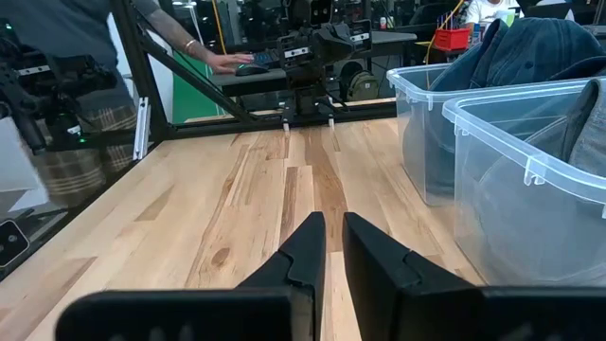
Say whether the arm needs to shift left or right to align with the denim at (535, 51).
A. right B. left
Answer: A.
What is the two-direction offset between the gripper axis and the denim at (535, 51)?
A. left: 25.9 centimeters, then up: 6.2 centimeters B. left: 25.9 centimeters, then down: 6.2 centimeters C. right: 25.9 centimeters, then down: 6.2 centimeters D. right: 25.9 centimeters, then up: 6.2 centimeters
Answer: D.
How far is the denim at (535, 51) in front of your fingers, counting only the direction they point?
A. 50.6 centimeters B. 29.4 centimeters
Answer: B.
